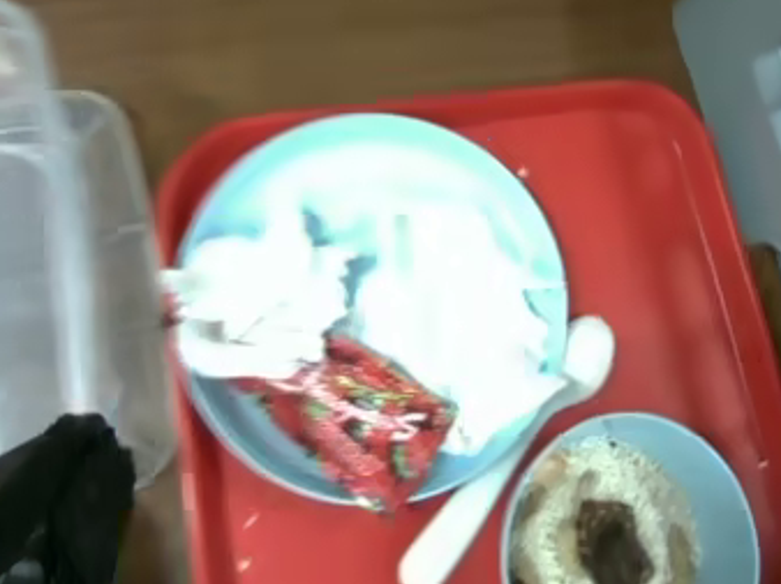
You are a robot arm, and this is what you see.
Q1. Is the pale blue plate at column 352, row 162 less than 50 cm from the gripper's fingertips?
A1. yes

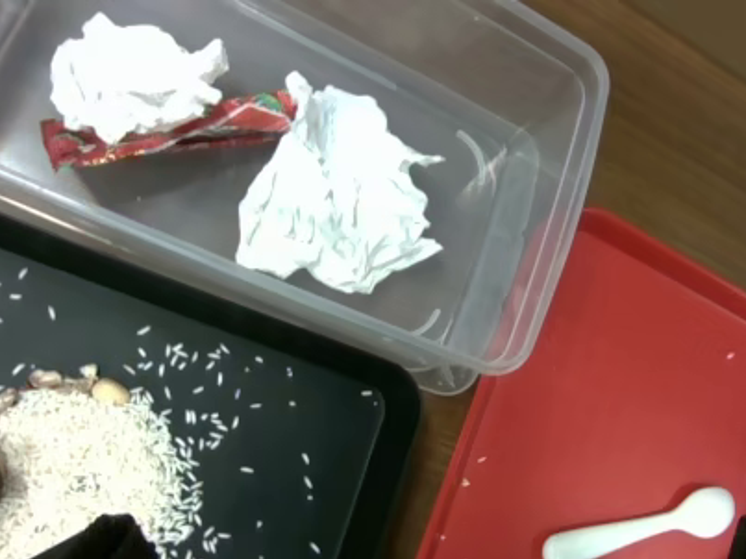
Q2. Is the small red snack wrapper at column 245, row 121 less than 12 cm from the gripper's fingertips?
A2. no

